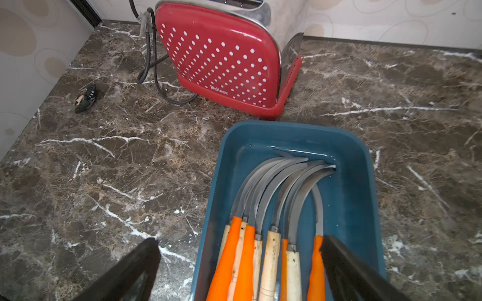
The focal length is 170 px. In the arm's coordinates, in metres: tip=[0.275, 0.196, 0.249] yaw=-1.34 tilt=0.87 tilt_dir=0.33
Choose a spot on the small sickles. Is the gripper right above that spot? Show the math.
Small sickles: at (265, 200)
Going straight down, the gripper lands at: (255, 233)
Offset right in the picture ≈ 0.021 m
Offset up in the picture ≈ 0.054 m
Picture right, in the arm's axes = (cos(yaw), sin(yaw)) = (cos(-1.34), sin(-1.34)) = (0.229, -0.973)
Picture up, in the arm's axes = (-sin(yaw), cos(yaw)) = (0.973, 0.229)
Move = offset right × picture right + offset up × picture up = 0.021 × (0.229, -0.973) + 0.054 × (0.973, 0.229) = (0.057, -0.008) m
Target = tip + move = (0.275, 0.196) + (0.057, -0.008) = (0.332, 0.188) m
Length of the move = √(0.057² + (-0.008)²) = 0.058 m
Lined up (within 0.02 m)? 0.058 ≥ 0.02, so no
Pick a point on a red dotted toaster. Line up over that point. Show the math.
Red dotted toaster: at (222, 60)
Going straight down, the gripper lands at: (255, 233)
Offset right in the picture ≈ -0.045 m
Offset up in the picture ≈ 0.257 m
Picture right, in the arm's axes = (cos(yaw), sin(yaw)) = (cos(-1.34), sin(-1.34)) = (0.229, -0.973)
Picture up, in the arm's axes = (-sin(yaw), cos(yaw)) = (0.973, 0.229)
Move = offset right × picture right + offset up × picture up = -0.045 × (0.229, -0.973) + 0.257 × (0.973, 0.229) = (0.240, 0.103) m
Target = tip + move = (0.275, 0.196) + (0.240, 0.103) = (0.515, 0.299) m
Length of the move = √(0.240² + 0.103²) = 0.261 m
Already lined up (within 0.02 m)? 0.261 ≥ 0.02, so no
